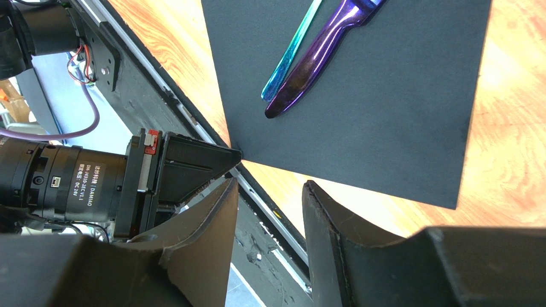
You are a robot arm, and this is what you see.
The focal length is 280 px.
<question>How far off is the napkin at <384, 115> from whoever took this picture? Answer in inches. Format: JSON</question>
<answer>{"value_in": 6.9}</answer>
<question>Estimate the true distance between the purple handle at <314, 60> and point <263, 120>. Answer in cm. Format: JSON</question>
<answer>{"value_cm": 7.7}</answer>
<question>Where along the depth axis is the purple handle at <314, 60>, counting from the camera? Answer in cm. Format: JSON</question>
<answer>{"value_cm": 18.6}</answer>
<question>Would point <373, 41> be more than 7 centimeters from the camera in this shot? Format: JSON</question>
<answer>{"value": true}</answer>
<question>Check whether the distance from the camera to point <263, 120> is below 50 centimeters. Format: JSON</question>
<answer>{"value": true}</answer>
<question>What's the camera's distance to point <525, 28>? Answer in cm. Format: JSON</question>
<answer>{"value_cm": 12.2}</answer>
